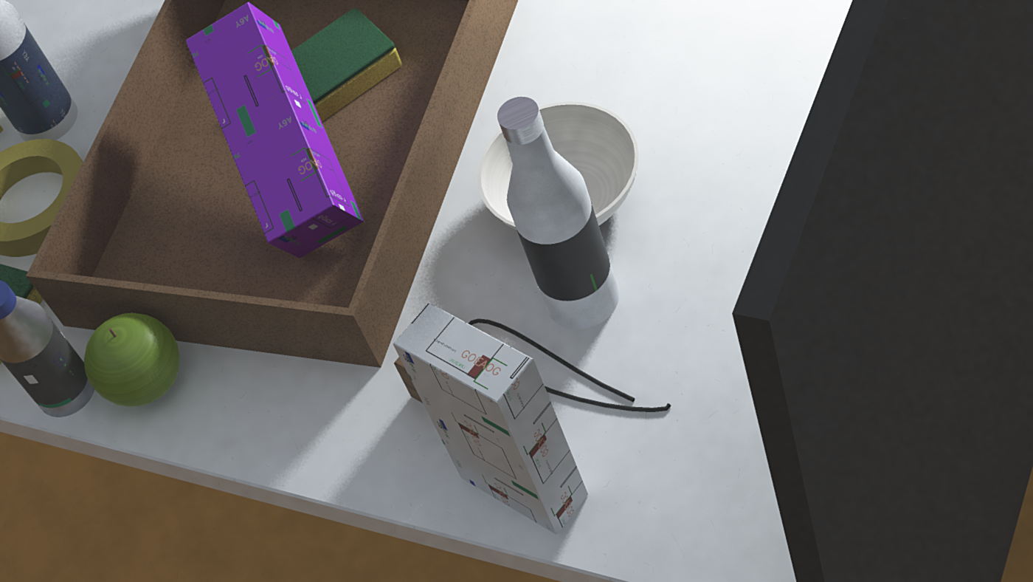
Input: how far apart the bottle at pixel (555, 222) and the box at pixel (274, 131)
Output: 0.30 m
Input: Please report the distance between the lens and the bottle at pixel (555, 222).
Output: 1.37 m
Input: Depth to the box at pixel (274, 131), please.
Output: 1.55 m
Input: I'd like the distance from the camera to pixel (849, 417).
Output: 1.16 m
